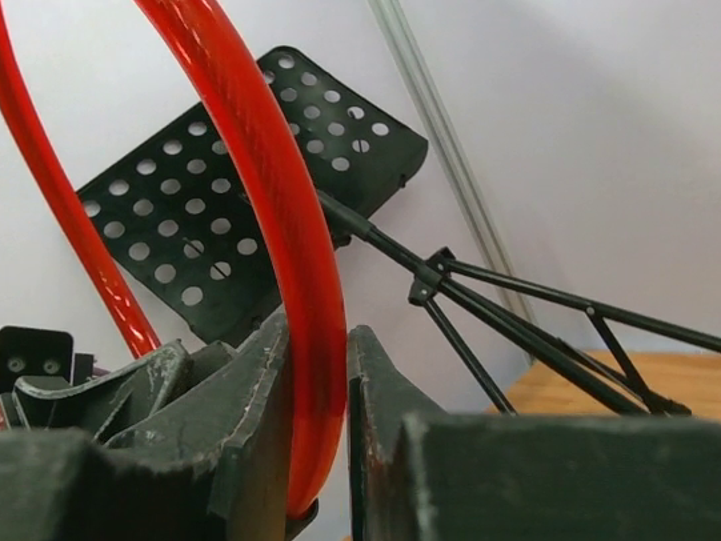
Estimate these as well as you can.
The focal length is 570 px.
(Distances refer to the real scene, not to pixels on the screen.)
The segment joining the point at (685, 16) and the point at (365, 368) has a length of 67 cm.
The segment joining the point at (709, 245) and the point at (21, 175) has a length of 81 cm.
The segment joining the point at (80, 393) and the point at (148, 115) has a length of 56 cm.
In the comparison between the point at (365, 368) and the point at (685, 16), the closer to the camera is the point at (365, 368).
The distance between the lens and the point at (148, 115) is 71 cm.
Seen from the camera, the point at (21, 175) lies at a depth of 63 cm.
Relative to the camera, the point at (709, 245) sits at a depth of 70 cm.
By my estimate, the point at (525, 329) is 58 cm from the camera.
